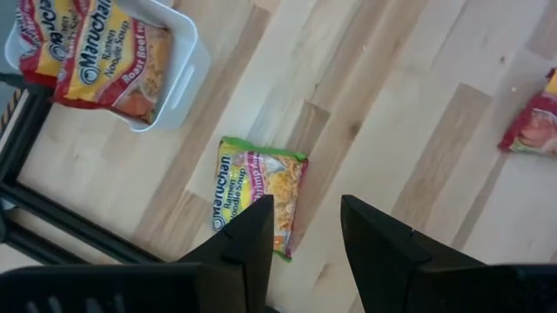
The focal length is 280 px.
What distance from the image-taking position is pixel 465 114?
37.0 centimetres

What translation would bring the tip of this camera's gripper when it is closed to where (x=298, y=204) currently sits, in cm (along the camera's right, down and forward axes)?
(1.5, 4.2, 27.5)

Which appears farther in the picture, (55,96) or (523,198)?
(523,198)

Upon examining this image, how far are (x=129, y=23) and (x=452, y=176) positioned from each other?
0.44 metres

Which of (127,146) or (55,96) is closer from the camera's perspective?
(55,96)

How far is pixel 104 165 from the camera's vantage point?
15.72 inches

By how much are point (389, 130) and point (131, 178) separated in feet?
1.19

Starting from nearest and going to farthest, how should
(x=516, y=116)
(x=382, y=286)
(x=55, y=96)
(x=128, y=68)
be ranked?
(x=382, y=286)
(x=55, y=96)
(x=128, y=68)
(x=516, y=116)

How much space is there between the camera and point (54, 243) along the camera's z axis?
1.301 feet

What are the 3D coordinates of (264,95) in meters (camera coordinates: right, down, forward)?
(-0.023, -0.088, 0.387)

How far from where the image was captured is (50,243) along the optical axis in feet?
1.29

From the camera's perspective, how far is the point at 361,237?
0.275 ft

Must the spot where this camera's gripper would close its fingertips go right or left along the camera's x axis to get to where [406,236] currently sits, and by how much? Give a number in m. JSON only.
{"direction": "right", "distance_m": 0.021}

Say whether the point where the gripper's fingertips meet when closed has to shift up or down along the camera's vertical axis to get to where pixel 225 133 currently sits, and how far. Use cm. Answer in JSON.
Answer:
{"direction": "up", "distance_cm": 5.5}

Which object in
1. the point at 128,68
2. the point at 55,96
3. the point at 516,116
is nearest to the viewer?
the point at 55,96

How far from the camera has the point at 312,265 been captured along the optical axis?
385 mm

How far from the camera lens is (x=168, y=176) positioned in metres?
0.40

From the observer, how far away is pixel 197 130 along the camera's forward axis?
392mm

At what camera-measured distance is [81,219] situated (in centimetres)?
39.3

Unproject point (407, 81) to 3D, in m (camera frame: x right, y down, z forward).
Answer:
(0.170, -0.105, 0.375)

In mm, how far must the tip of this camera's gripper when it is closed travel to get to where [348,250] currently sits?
22

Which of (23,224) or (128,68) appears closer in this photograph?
(128,68)

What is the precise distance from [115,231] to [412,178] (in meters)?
0.42

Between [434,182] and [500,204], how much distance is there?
0.299ft

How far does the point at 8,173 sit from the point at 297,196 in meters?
0.41

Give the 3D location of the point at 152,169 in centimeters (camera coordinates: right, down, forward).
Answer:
(-18.1, 1.5, 39.6)

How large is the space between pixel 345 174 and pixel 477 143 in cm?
17.8
